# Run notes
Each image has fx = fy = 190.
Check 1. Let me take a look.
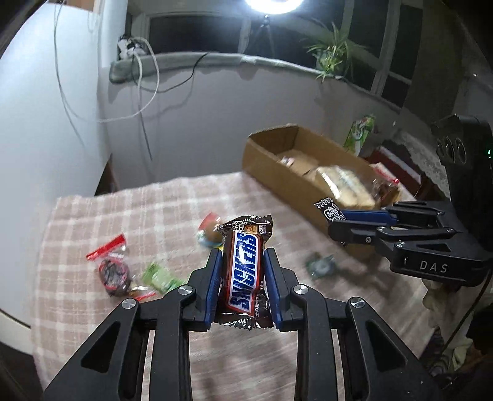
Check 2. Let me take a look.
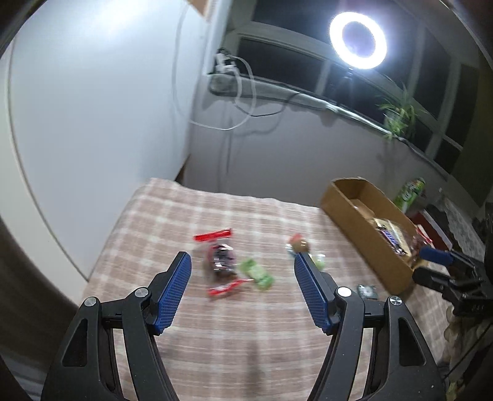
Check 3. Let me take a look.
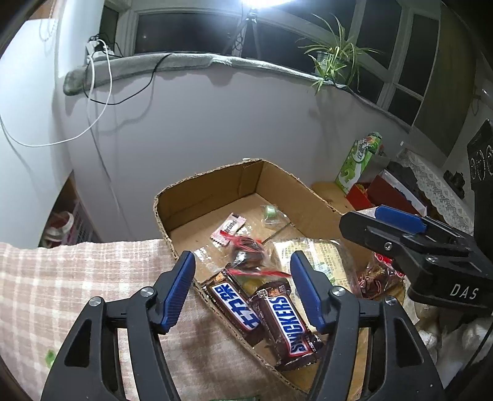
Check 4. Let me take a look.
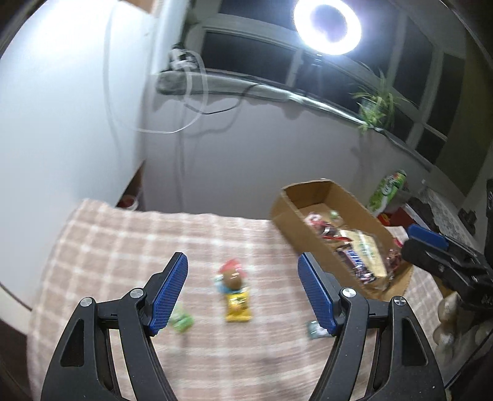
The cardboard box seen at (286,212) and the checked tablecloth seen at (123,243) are 0.247 metres apart.
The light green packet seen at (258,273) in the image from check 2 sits 0.232 metres from the camera.
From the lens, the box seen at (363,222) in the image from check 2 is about 0.275 metres away.
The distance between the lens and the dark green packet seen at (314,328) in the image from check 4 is 0.190 metres.
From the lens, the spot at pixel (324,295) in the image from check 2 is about 0.072 metres away.
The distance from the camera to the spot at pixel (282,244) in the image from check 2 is 0.280 metres.
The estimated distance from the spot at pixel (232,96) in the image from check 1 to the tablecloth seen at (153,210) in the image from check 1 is 0.510 metres.
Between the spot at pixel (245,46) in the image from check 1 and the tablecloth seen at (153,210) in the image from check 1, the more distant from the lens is the spot at pixel (245,46) in the image from check 1.
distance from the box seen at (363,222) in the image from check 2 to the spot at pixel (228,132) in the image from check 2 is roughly 0.551 metres
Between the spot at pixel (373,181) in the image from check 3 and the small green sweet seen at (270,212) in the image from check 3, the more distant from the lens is the spot at pixel (373,181) in the image from check 3.
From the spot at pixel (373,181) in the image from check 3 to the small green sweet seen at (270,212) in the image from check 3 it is 0.625 metres.
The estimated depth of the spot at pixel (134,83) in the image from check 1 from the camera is 0.419 metres.
